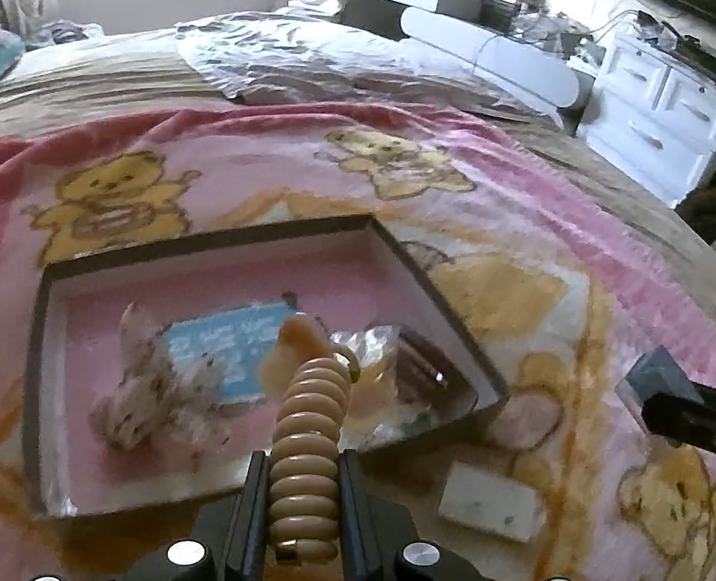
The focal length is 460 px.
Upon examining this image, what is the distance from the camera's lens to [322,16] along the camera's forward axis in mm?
2299

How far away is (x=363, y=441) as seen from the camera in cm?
28.6

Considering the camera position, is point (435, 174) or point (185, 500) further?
point (435, 174)

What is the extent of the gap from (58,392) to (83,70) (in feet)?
3.27

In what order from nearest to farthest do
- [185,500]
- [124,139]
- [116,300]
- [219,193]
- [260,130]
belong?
[185,500], [116,300], [219,193], [124,139], [260,130]

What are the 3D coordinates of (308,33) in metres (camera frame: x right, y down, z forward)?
(-0.136, -0.874, 1.372)

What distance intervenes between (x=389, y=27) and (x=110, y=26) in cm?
156.9

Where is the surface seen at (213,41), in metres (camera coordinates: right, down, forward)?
(-0.385, -0.737, 1.147)

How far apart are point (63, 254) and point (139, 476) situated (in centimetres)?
25.3

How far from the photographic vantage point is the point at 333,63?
1.01 m

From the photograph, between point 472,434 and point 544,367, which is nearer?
point 472,434

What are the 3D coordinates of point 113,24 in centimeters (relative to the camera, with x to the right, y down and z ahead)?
(-130.0, -159.0, 203.7)

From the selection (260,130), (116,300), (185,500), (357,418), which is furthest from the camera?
(260,130)

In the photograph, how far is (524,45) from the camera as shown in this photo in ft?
5.76

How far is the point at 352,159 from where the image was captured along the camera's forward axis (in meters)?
0.61

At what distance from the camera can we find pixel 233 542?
76 millimetres

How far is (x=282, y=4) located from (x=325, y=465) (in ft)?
9.82

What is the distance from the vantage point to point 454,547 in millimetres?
240

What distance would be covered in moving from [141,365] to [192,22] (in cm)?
157.8

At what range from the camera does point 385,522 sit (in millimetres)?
89

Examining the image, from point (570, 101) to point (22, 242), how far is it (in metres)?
1.81

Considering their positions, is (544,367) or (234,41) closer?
(544,367)

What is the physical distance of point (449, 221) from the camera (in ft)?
1.73
